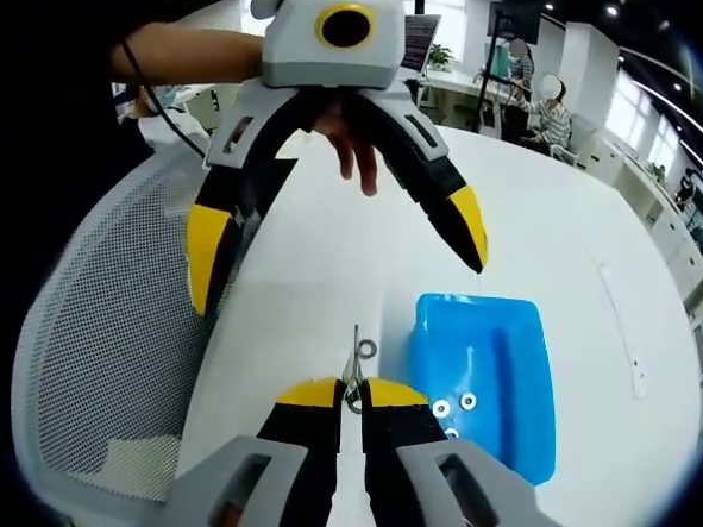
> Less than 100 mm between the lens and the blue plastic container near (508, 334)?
No
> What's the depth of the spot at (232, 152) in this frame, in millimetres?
106
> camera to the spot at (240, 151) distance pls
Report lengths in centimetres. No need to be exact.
11
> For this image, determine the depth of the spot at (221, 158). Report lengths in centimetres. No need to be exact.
10
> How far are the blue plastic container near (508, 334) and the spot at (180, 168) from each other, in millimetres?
400
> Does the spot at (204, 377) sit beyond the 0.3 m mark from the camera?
No
